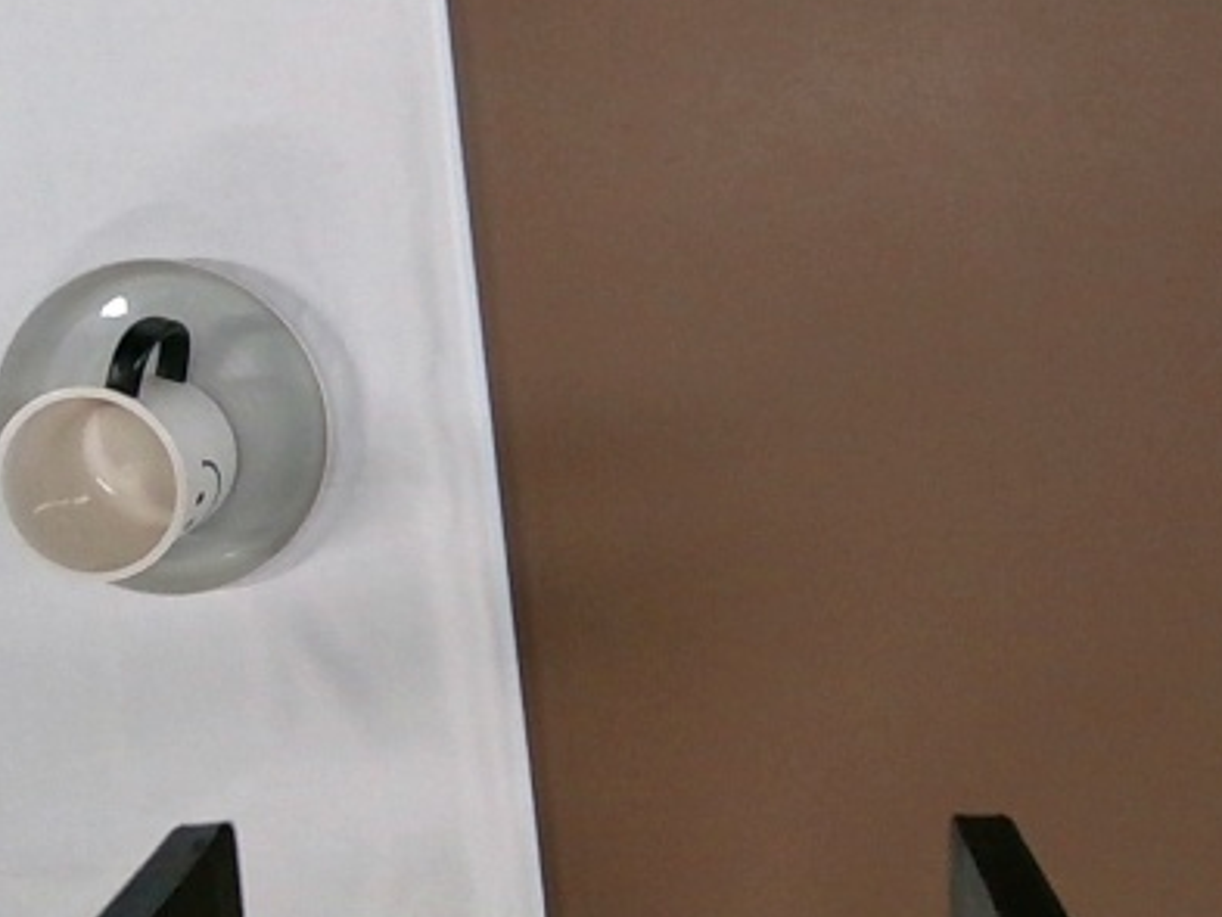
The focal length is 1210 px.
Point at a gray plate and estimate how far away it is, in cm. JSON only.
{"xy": [250, 359], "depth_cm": 65.1}
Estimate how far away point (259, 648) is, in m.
0.682
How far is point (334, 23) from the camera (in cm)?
63.3
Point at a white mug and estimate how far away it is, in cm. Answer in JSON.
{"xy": [119, 467], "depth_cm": 64.6}
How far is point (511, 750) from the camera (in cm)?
68.8
